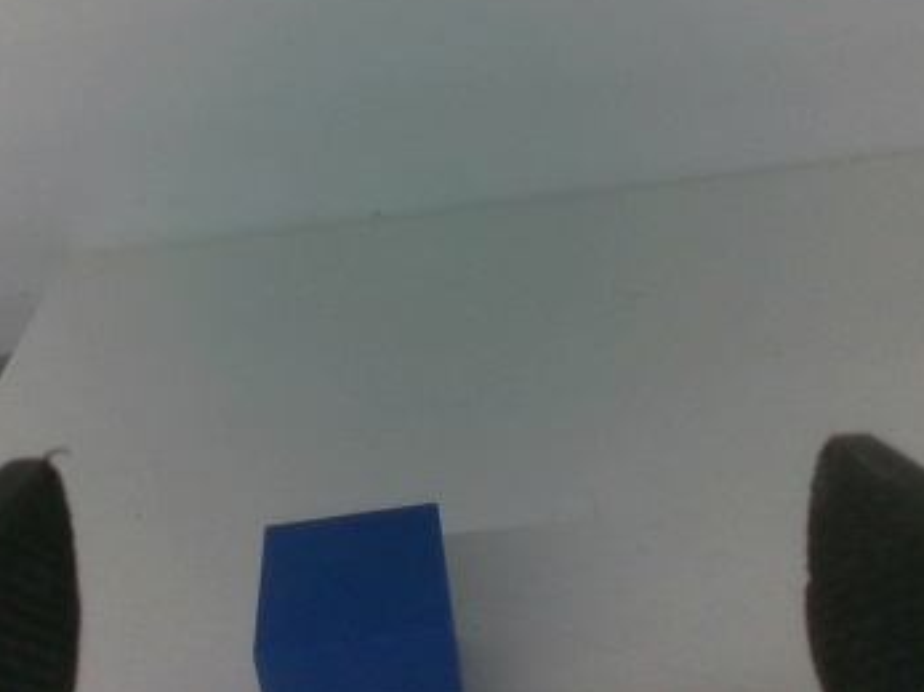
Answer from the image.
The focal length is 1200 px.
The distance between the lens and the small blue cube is 30.6 cm.
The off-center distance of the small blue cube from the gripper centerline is 1.7 cm left.
